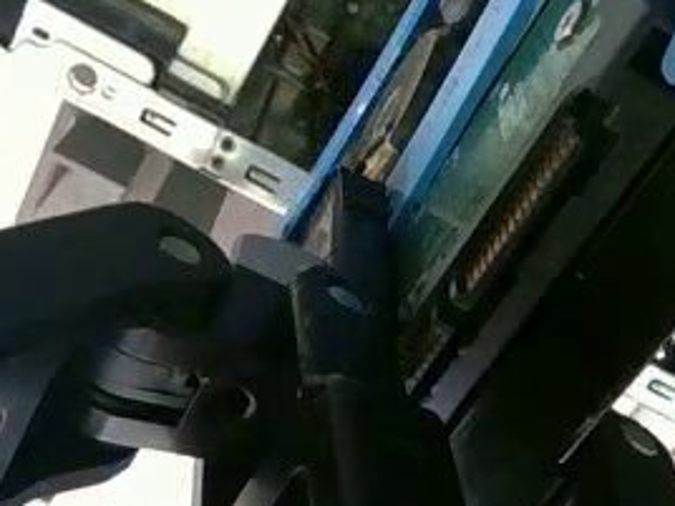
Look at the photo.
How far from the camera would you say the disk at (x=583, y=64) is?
4.5 inches, roughly.
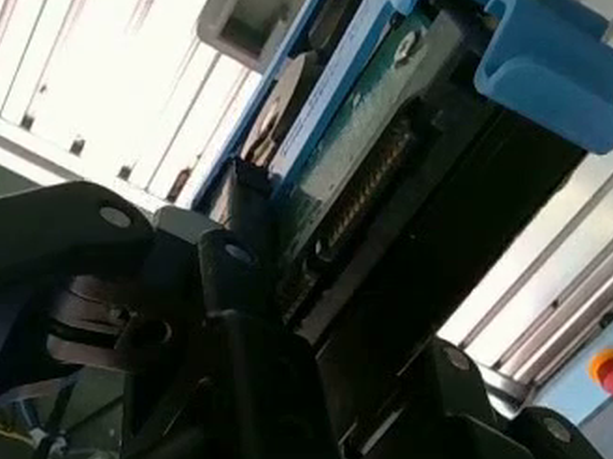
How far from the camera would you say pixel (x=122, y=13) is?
20.0 inches, roughly.
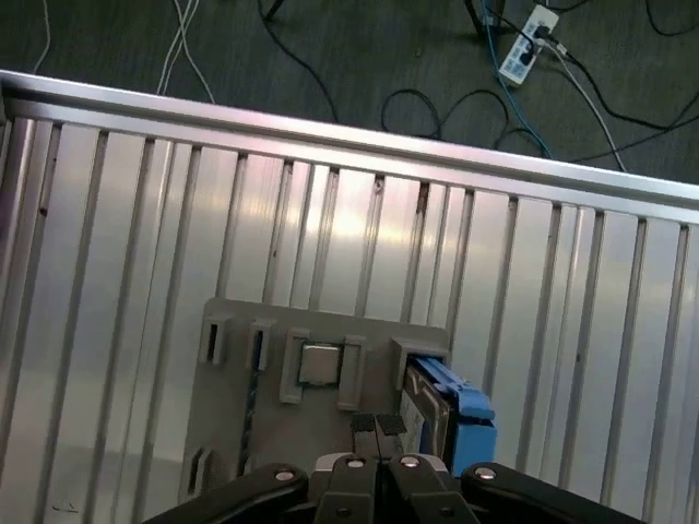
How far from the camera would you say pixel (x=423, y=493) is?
3.8 inches, roughly.
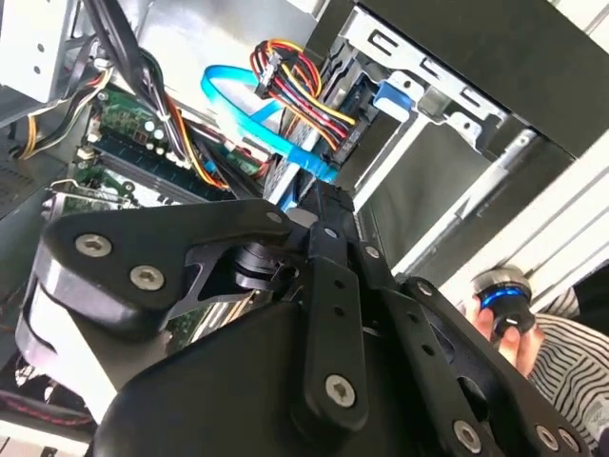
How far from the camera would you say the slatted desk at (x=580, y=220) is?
15.5 inches, roughly.
